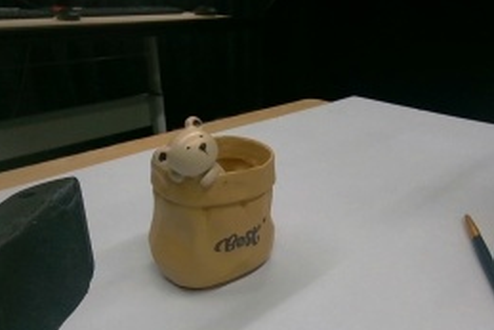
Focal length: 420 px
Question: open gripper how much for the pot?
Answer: 7.3 cm

